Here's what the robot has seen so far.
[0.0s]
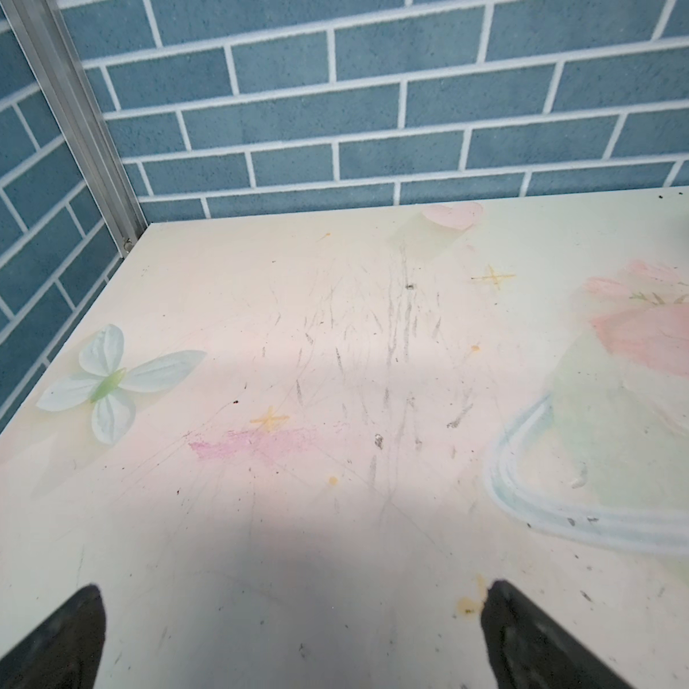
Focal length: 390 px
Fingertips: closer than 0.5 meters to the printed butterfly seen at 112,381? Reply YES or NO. YES
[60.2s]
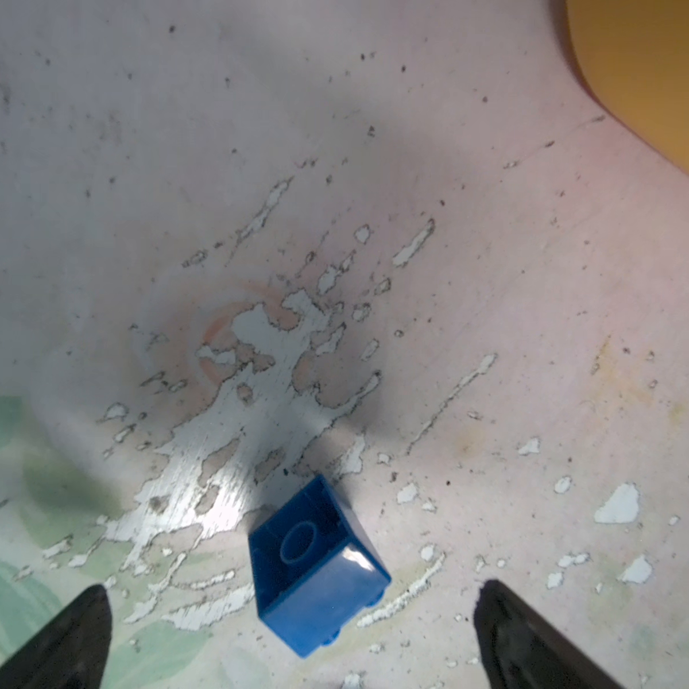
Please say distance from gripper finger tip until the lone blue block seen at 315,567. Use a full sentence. The gap between the jaw tips and the lone blue block seen at 315,567 is about 0.009 meters.
